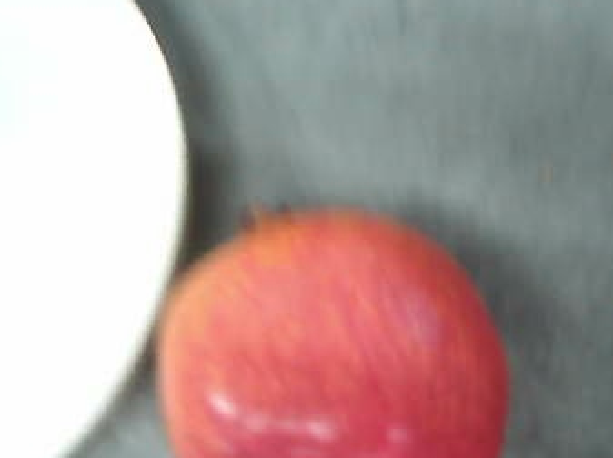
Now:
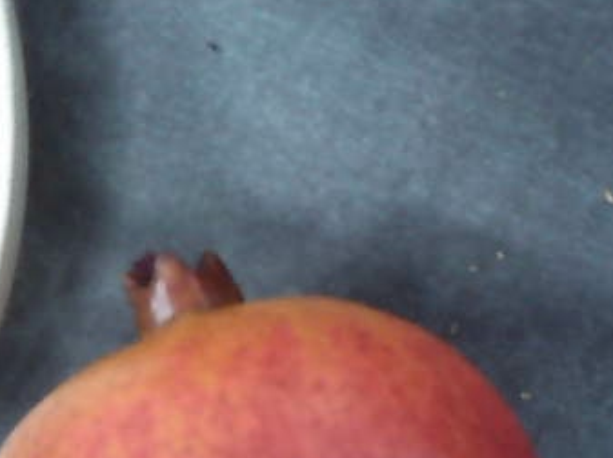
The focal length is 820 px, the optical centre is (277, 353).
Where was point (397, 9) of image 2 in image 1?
[405, 79]
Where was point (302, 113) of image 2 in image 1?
[352, 145]
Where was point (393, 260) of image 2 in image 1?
[415, 225]
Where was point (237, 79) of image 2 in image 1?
[310, 131]
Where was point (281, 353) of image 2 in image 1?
[332, 219]
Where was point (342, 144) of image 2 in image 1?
[378, 160]
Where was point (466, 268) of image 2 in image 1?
[461, 223]
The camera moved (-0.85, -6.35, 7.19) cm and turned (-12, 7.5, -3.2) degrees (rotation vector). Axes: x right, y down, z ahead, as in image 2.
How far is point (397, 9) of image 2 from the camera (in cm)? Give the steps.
Same point in image 1: (405, 79)
Lens distortion: small
With the camera's turn undone = (405, 79) rotated by (12, -7.5, 3.2) degrees = (325, -119)
Shift in y = -119 - 9 = -128 px
Pixels from centre = -119 - 353 = -472 px
Depth = (focal length · move down - pixels from centre · move ahead) / shift = (820 · (-6.35) - (-472) · 7.19) / (-128) = (-5207 - (-3393.68)) / (-128) = -1813.32 / (-128) = 14.2 cm
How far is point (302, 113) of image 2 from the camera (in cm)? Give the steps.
Same point in image 1: (352, 145)
Lens distortion: small
With the camera's turn undone = (352, 145) rotated by (12, -7.5, 3.2) degrees = (263, -48)
Shift in y = -48 - 113 = -161 px
Pixels from centre = -48 - 353 = -401 px
Depth = (focal length · move down - pixels from centre · move ahead) / shift = (820 · (-6.35) - (-401) · 7.19) / (-161) = (-5207 - (-2883.19)) / (-161) = -2323.81 / (-161) = 14.4 cm
